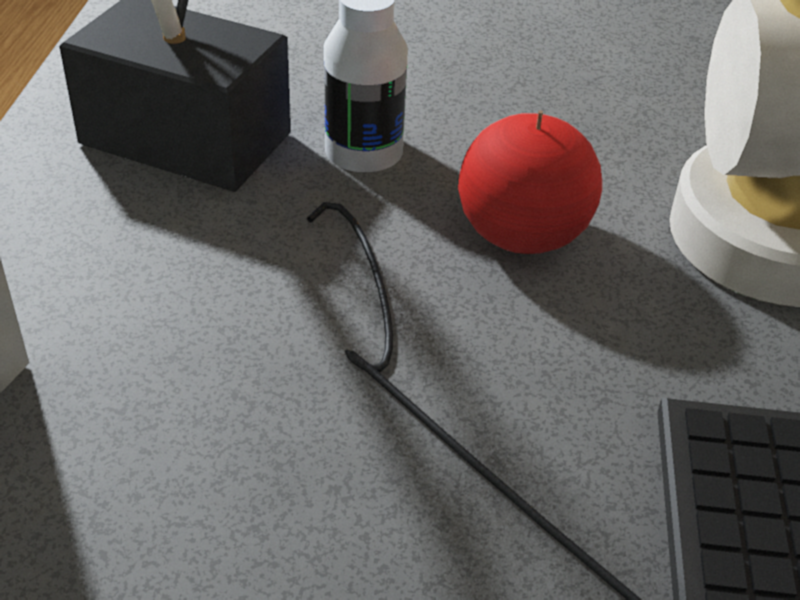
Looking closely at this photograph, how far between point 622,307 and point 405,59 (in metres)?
0.18

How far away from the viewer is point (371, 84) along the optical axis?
60.3 centimetres

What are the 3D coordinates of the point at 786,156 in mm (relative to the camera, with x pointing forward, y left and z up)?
(522, -185, 69)

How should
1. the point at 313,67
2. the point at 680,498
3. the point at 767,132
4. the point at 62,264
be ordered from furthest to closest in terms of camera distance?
the point at 313,67, the point at 62,264, the point at 767,132, the point at 680,498

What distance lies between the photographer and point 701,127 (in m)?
0.69

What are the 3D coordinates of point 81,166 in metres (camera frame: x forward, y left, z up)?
(0.637, 0.186, 0.078)

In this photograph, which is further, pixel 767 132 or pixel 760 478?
pixel 767 132

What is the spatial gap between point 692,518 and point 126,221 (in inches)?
13.29

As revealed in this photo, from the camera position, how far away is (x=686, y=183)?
1.938 ft

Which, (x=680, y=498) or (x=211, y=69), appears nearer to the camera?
(x=680, y=498)

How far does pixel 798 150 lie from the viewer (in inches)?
20.41

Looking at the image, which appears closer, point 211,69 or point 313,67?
point 211,69

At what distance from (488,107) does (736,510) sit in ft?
1.09

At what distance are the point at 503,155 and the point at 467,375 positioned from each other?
0.11m

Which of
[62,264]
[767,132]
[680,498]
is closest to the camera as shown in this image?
[680,498]

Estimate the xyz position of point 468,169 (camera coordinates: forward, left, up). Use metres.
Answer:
(0.566, -0.036, 0.068)

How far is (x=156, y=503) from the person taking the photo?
0.46m

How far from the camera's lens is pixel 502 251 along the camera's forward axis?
1.951 feet

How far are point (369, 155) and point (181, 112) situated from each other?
0.361 feet

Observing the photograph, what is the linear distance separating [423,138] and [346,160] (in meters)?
0.06

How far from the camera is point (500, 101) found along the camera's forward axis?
706 millimetres

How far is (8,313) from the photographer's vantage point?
1.609 ft

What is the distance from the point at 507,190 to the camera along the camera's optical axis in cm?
54.9
